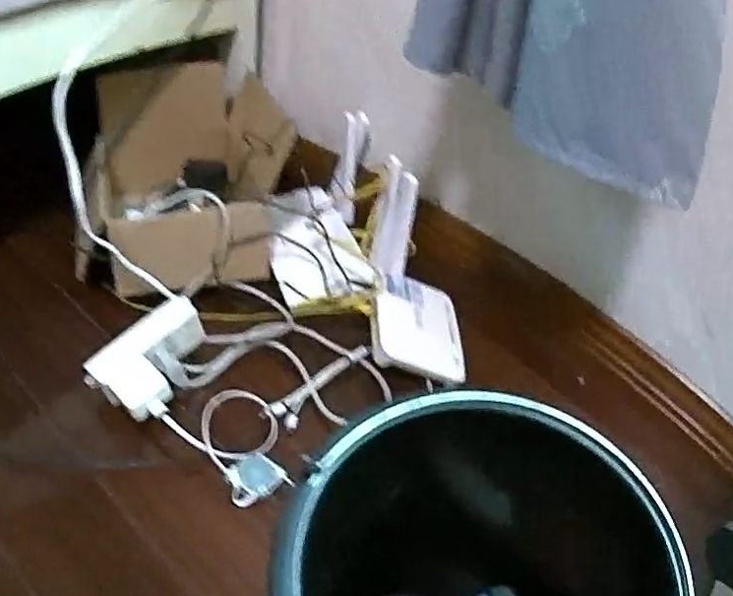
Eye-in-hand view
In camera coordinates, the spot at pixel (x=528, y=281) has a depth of 79.9 cm.
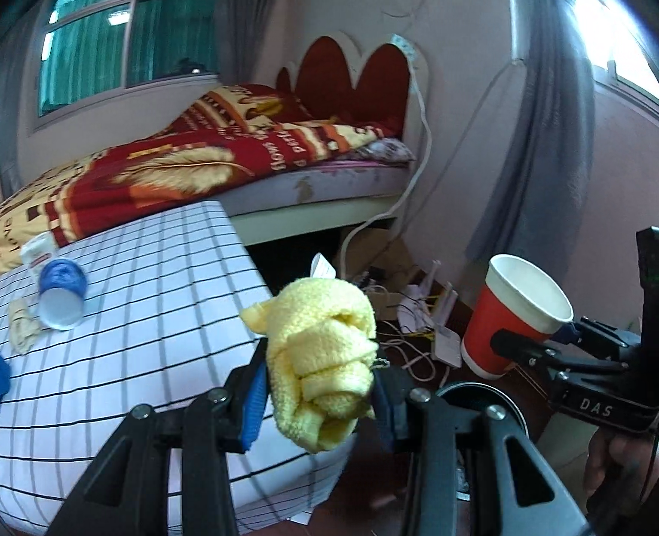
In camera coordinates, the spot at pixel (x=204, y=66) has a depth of 141.7 cm.
